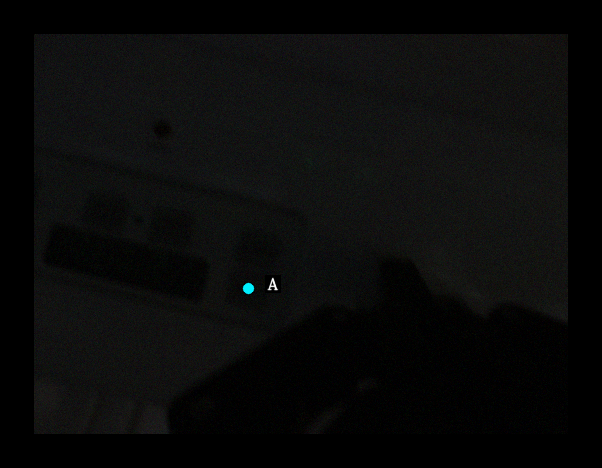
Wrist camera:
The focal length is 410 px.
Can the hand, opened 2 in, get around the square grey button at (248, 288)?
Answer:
yes
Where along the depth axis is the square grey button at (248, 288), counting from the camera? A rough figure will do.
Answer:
roughly 7 in
